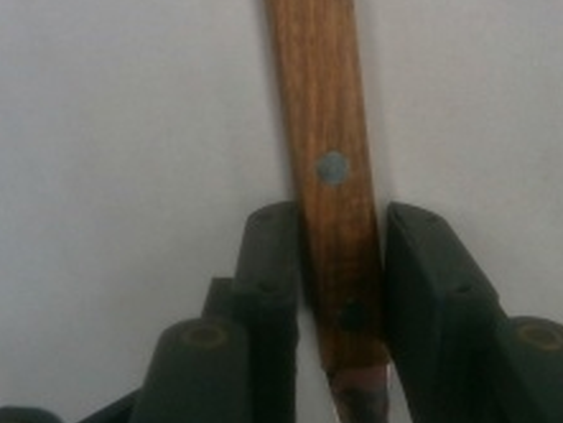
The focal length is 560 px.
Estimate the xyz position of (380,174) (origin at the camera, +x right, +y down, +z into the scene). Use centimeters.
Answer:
(1.9, -0.7, 10.8)

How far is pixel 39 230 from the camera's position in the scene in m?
0.111

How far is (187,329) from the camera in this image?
0.067m

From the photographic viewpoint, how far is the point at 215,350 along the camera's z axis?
0.207ft

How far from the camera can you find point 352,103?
0.083 m

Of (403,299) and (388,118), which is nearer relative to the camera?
(403,299)

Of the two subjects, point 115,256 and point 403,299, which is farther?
point 115,256

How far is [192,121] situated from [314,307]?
4.4 centimetres

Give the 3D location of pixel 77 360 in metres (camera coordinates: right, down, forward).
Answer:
(-0.042, 0.031, 0.114)

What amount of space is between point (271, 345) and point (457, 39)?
7.0 cm

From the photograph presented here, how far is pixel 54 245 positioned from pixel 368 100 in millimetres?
68

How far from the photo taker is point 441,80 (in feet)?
0.346

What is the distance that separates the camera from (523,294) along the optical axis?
0.358 ft

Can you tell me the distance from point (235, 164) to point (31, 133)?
0.133 ft

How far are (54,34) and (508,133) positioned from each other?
90mm

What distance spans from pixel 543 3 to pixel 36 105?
0.099 meters

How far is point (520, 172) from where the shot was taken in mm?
107

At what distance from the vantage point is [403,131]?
107 mm

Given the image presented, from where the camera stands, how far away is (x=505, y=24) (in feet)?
0.341

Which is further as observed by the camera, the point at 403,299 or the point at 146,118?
the point at 146,118

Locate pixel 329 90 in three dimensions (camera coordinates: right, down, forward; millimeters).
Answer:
(7, -18, 83)
